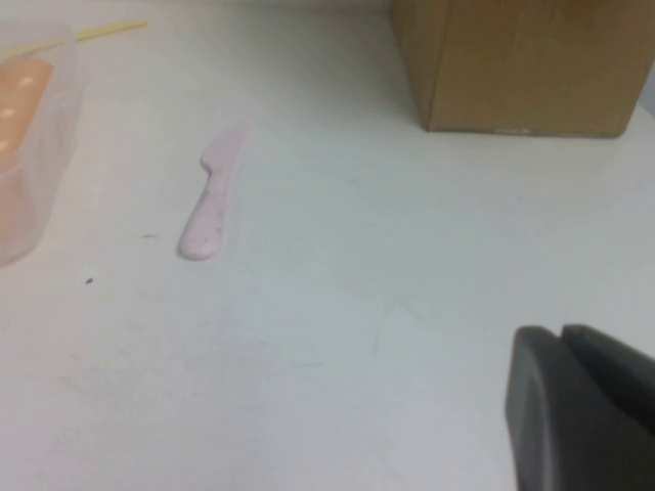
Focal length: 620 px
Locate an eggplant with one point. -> Not visible
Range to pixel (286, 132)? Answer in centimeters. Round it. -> About 47 centimetres
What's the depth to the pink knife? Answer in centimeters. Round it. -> About 40 centimetres
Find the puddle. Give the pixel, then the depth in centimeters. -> Not in view
